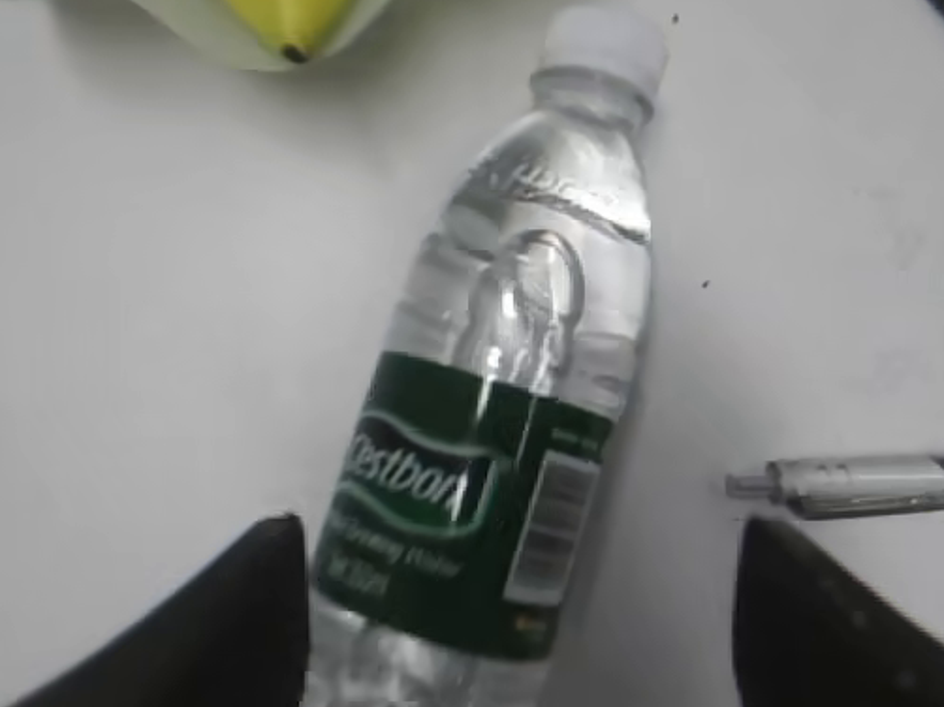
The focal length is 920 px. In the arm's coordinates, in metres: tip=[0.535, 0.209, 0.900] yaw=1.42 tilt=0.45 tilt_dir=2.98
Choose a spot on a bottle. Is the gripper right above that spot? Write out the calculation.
Bottle: at (495, 399)
Where the gripper would land: (511, 534)
Error right in the picture ≈ -0.004 m
Error up in the picture ≈ 0.028 m
Picture right, in the arm's axes = (cos(yaw), sin(yaw)) = (cos(1.42), sin(1.42)) = (0.150, 0.989)
Picture up, in the arm's axes = (-sin(yaw), cos(yaw)) = (-0.989, 0.150)
Move = error right * picture right + error up * picture up = -0.004 * (0.150, 0.989) + 0.028 * (-0.989, 0.150) = (-0.028, 0.000) m
Goal = tip + move = (0.535, 0.209) + (-0.028, 0.000) = (0.507, 0.209) m
Length of the move = sqrt((-0.028)^2 + 0.000^2) = 0.028 m
Lined up (within 0.02 m)? 0.028 >= 0.02, so no
